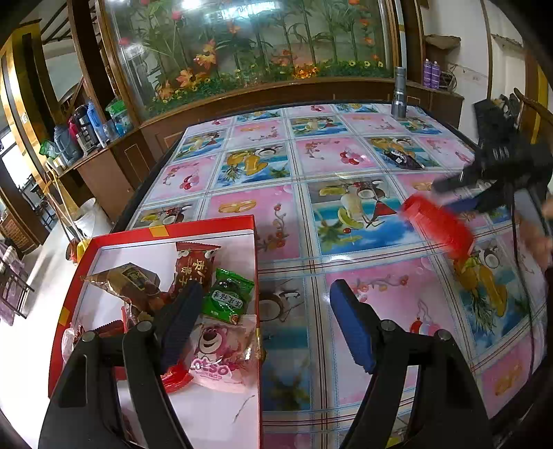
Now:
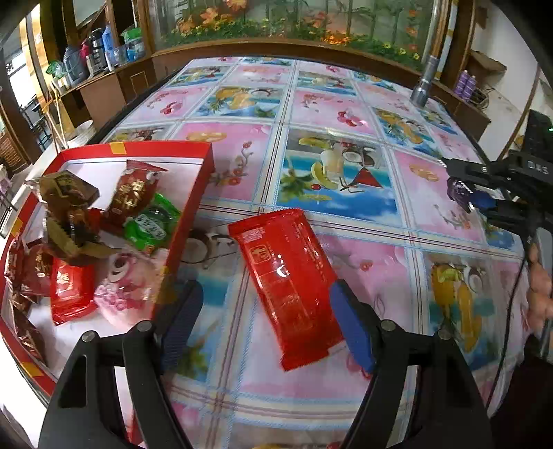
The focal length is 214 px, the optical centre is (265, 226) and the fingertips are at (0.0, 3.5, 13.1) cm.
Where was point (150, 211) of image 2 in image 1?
[220, 285]
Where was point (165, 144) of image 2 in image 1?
[208, 222]
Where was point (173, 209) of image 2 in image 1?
[242, 280]
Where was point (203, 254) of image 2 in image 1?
[277, 310]
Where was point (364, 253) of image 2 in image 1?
[400, 272]
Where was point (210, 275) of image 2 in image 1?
[288, 325]
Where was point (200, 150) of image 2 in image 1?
[244, 222]
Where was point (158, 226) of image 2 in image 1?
[234, 297]
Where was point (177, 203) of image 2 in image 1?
[242, 274]
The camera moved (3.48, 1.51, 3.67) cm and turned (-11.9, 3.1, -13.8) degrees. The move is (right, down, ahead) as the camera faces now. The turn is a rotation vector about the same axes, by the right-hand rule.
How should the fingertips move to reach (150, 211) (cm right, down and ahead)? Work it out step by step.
Same point in image 1: (220, 285)
Lens distortion: too large to triangulate
Depth ~ 15.3 cm
Right of the camera ~ -9.2 cm
Down from the camera ~ -1.2 cm
From the fingertips = (right, down, depth) - fingertips = (-9.2, -1.2, 15.3) - (0.0, 3.5, 13.1) = (-9.2, -4.7, 2.2) cm
Would the fingertips close on that exact spot? no
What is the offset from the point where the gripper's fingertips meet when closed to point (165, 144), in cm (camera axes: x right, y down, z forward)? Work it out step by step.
Same point in image 1: (208, 222)
Lens distortion: too large to triangulate
Depth ~ 19.2 cm
Right of the camera ~ -10.4 cm
Down from the camera ~ -8.5 cm
From the fingertips = (right, down, depth) - fingertips = (-10.4, -8.5, 19.2) - (0.0, 3.5, 13.1) = (-10.4, -12.0, 6.1) cm
Would the fingertips close on that exact spot? no
